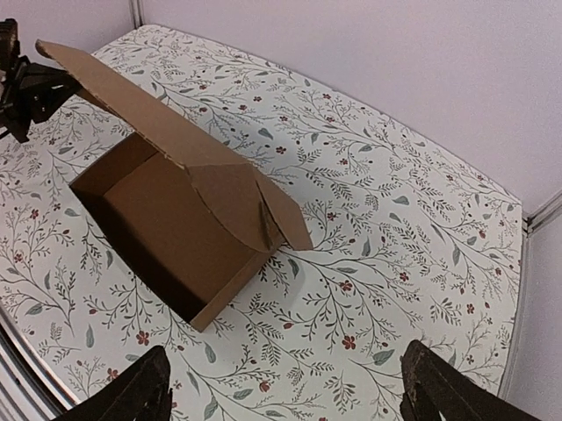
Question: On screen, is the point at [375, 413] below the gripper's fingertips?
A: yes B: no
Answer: A

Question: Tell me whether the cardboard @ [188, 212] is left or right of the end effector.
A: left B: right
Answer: A

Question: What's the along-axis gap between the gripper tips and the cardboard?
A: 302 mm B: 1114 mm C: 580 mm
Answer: A

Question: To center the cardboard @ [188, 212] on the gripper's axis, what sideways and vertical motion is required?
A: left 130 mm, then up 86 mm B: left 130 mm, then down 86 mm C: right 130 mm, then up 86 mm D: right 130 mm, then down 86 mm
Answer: B

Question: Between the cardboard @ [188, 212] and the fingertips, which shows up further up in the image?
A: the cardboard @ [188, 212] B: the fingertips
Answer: A

